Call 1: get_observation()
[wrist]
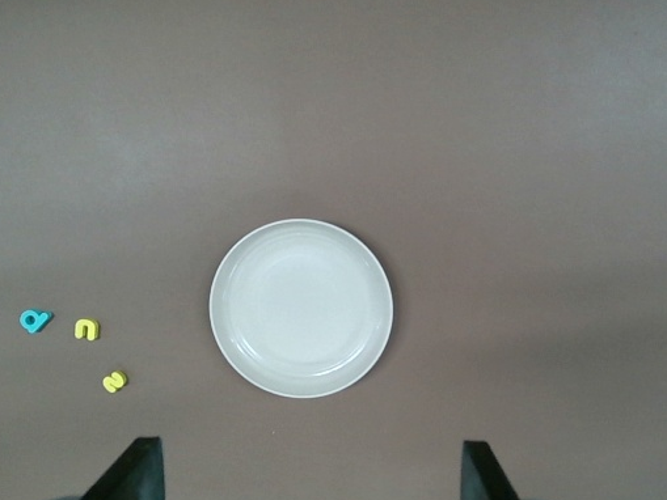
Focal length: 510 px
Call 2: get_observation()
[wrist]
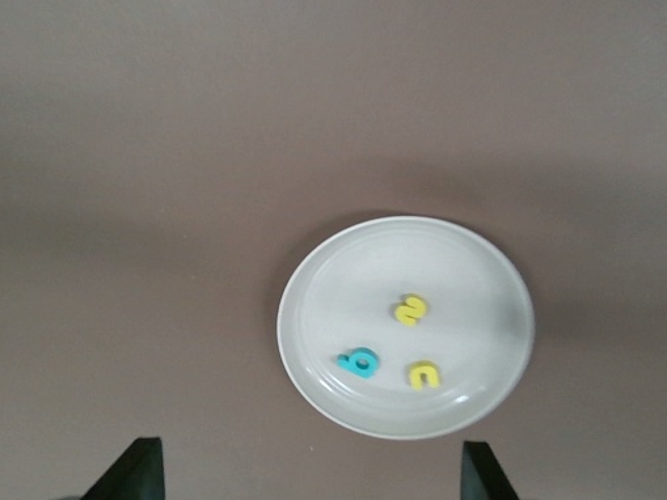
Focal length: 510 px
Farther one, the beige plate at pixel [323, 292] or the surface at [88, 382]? the surface at [88, 382]
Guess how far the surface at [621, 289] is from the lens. 39 cm
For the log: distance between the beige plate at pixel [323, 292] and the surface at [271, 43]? 19 cm
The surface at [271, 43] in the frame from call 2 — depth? 36 cm
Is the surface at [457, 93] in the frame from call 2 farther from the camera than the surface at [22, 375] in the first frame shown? no
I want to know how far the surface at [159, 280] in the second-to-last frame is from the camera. 58 cm
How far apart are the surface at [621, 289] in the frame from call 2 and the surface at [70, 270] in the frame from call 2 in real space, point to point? 45 cm
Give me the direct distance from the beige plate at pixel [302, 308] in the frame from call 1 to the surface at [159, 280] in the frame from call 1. 17 cm
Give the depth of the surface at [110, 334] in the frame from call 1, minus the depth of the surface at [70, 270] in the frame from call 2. 16 cm
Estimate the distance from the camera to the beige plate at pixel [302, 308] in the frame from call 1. 57 cm
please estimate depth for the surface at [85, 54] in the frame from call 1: 56 cm
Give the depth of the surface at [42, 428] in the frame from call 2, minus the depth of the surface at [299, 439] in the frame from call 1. -10 cm
